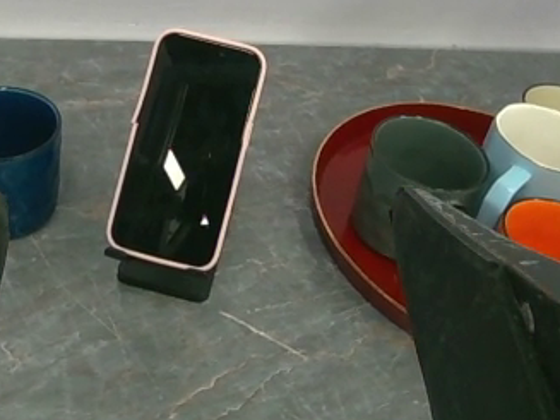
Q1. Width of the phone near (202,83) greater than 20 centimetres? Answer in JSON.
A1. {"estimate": false}

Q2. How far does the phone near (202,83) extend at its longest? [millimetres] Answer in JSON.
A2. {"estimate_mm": 150}

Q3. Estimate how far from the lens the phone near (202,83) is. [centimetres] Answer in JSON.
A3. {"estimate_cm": 43.8}

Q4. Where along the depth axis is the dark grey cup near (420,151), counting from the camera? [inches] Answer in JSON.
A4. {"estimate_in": 21.8}

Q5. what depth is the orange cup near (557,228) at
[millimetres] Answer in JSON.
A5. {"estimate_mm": 467}

